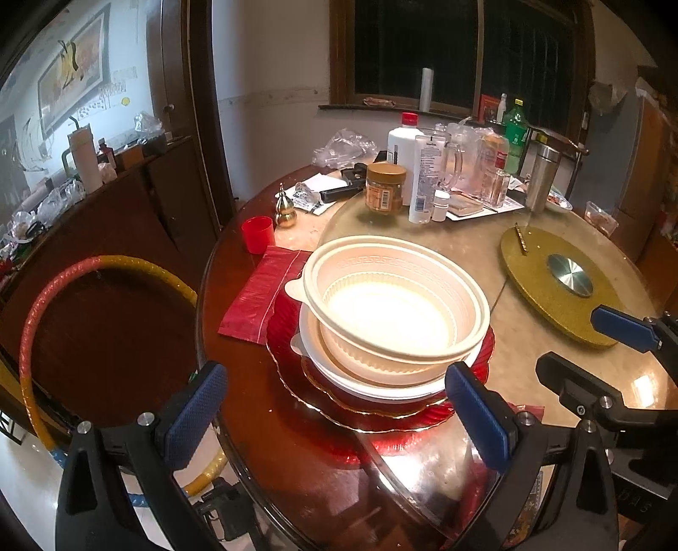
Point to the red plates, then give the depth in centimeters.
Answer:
[297,382], 17.4 centimeters

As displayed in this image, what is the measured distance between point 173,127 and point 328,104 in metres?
0.90

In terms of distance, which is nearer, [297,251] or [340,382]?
[340,382]

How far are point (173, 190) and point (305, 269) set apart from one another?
1.21m

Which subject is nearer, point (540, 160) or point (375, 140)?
point (540, 160)

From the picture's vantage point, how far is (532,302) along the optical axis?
308 millimetres

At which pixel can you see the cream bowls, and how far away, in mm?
(396, 305), 225 mm

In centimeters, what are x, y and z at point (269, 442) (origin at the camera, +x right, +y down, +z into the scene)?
(-6.2, 14.5, 20.8)

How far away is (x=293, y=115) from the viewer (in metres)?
1.35

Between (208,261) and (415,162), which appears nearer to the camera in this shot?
(415,162)

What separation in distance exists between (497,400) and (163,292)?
110.3cm

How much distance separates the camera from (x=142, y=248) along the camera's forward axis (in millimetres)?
826

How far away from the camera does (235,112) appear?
1.34 m

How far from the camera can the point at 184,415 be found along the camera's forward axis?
0.07m

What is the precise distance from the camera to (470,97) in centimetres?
115.7

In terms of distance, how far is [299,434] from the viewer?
215mm

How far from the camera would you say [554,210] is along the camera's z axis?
547 mm

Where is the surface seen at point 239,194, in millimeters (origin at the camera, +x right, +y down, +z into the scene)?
(-721, -691, 1770)

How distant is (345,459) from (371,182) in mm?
399
